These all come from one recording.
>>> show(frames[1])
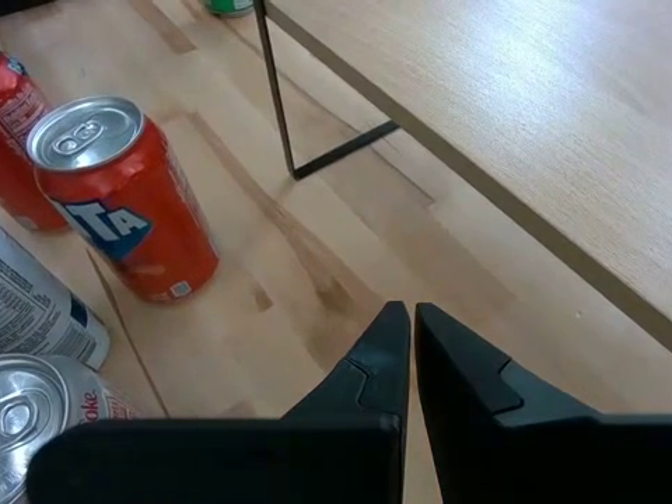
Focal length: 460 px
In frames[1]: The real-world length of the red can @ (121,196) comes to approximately 12.7 cm.
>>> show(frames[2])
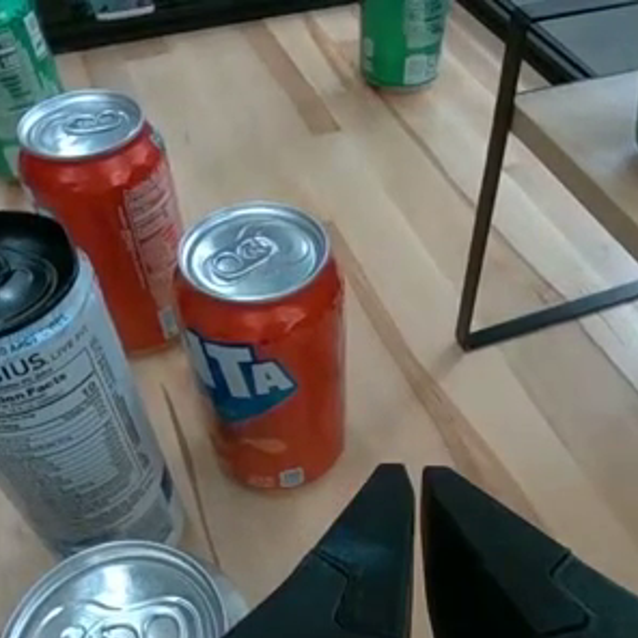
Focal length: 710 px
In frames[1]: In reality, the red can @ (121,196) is 6.3 cm wide.
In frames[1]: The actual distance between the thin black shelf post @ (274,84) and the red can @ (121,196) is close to 12.5 cm.
